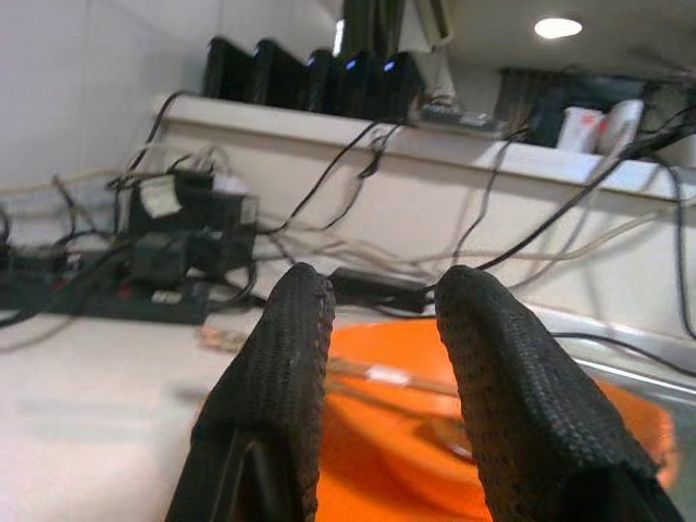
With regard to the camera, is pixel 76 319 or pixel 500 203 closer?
pixel 76 319

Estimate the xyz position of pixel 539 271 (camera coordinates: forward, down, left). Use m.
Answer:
(0.577, 0.016, -0.245)

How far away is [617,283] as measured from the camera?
0.554 meters

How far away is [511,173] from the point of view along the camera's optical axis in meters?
0.549

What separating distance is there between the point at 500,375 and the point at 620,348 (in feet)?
1.909

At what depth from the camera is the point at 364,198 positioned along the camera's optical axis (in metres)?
0.635

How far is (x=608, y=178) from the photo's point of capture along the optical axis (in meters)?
0.514

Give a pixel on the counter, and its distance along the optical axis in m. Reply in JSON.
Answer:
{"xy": [98, 382], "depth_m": 0.303}

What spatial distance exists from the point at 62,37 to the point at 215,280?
371mm

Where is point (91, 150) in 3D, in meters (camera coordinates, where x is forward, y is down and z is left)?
(0.616, -0.154, 0.374)

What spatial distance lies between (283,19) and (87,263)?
82.8cm

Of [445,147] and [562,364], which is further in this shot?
[445,147]

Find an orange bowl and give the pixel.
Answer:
(419, 470)

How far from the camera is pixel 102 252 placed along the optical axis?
427 millimetres

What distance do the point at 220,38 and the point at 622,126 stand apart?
2.009ft

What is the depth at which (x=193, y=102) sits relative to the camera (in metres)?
0.691

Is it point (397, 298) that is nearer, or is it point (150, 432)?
point (150, 432)

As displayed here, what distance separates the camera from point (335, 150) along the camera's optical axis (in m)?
0.639

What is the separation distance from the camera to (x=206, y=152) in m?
0.710
